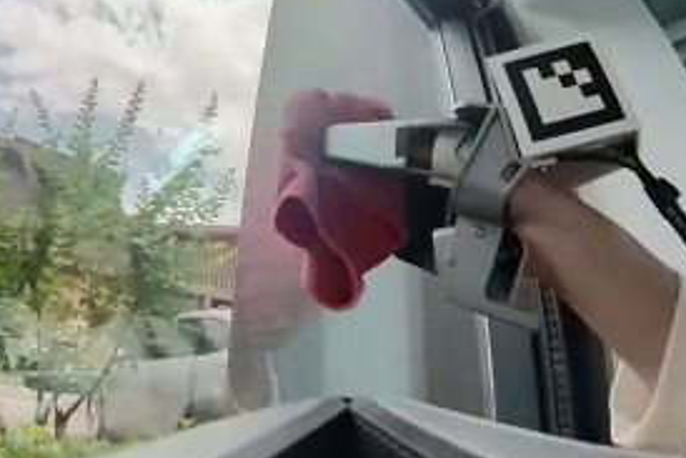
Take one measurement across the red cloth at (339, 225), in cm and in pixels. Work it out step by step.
Actual size ≈ 15.8 cm
Edges: (339, 93), (339, 309)
Size in pixels = 309 - 93 = 216 px
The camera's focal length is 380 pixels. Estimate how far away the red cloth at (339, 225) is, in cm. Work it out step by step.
Depth = focal length · actual size / size in pixels = 380 · 15.8 / 216 = 27.8 cm
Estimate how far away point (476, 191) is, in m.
0.191
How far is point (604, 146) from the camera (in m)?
0.171
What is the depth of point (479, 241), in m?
0.200
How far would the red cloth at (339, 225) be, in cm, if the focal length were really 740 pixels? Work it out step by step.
Depth = focal length · actual size / size in pixels = 740 · 15.8 / 216 = 54.1 cm
